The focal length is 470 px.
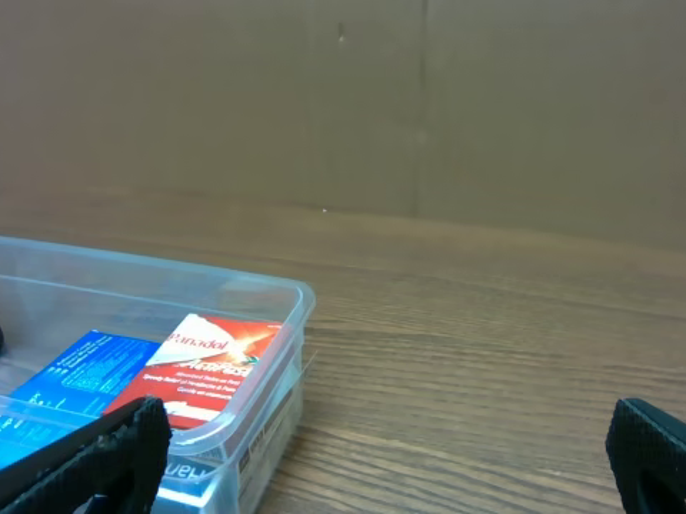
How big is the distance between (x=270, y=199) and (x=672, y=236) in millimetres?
537

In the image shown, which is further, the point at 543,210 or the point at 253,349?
the point at 543,210

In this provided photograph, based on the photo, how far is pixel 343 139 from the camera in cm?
61.3

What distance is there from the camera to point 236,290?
312mm

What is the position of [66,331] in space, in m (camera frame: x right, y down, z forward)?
(-0.221, 0.060, 0.389)

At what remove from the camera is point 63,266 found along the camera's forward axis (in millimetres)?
353

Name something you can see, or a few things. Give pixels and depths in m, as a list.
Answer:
- red-and-white box (200, 373): 0.261 m
- container (292, 297): 0.298 m
- blue box (72, 379): 0.319 m

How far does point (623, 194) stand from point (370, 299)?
1.117ft

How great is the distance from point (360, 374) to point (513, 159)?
34.7 centimetres

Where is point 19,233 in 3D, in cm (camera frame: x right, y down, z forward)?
(-40.7, -3.0, 61.7)

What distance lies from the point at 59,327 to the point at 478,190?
47.1cm

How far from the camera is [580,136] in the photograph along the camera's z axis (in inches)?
20.41

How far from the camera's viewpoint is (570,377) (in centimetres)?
35.2

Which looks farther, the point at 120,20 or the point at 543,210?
the point at 120,20

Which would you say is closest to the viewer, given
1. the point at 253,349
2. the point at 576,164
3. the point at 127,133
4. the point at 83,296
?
the point at 253,349

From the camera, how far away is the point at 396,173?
24.10 inches

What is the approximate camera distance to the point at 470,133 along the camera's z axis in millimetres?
557

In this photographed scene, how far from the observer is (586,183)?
21.26 inches
